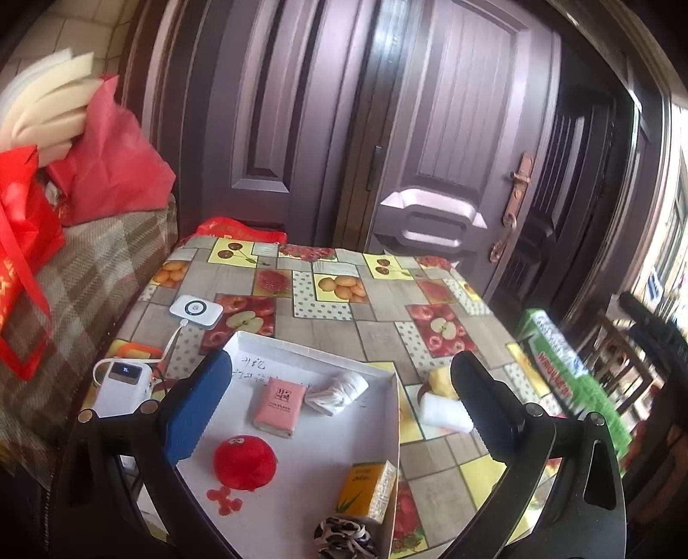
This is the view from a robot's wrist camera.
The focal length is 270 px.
straight-line distance the white crumpled cloth at (338, 389) to the white power bank at (123, 385)	29.3 centimeters
the pink tissue pack at (280, 409) depth from viewpoint	29.1 centimeters
the spot at (496, 81) depth	67.4 centimeters
straight-line distance the white tray at (310, 357) to the yellow tissue pack at (368, 490)	21.5 centimeters
